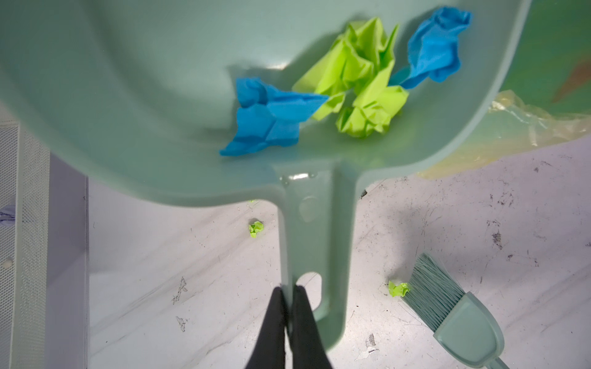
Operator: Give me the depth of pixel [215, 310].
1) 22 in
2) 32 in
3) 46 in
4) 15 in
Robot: 4
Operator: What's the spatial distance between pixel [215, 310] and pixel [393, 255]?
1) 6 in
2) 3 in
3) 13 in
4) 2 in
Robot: 3
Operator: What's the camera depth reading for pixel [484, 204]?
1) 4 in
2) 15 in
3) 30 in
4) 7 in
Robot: 2
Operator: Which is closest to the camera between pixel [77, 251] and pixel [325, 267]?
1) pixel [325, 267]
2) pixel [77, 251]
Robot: 1
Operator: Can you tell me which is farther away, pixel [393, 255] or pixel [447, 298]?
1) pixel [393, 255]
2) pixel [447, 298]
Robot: 1
